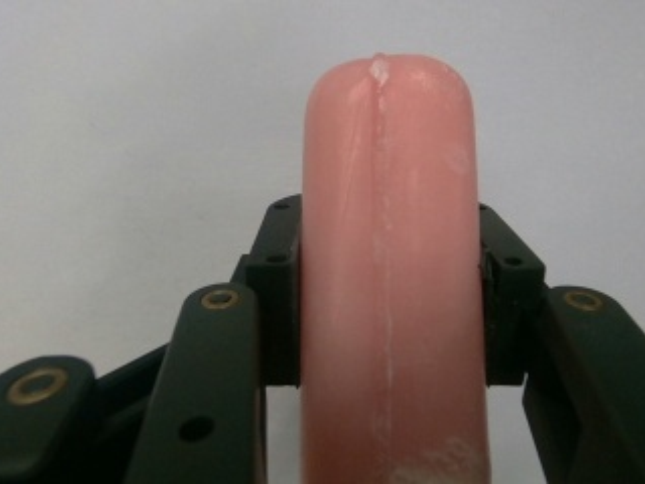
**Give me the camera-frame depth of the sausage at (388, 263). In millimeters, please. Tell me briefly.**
77 millimetres or so.

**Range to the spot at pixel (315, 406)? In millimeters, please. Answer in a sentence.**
The camera is 78 millimetres from the spot at pixel (315, 406).

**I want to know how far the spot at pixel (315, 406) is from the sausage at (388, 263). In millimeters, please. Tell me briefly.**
Estimated: 29 millimetres.

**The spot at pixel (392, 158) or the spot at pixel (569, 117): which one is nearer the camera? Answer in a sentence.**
It looks like the spot at pixel (392, 158) is nearer.

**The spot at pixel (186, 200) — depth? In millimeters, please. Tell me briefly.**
Looks like 163 millimetres.

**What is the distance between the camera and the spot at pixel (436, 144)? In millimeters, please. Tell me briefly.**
About 80 millimetres.

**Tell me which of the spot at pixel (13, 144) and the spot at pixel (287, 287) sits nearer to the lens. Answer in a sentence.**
The spot at pixel (287, 287) is closer.

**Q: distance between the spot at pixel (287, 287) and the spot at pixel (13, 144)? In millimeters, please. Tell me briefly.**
Roughly 147 millimetres.

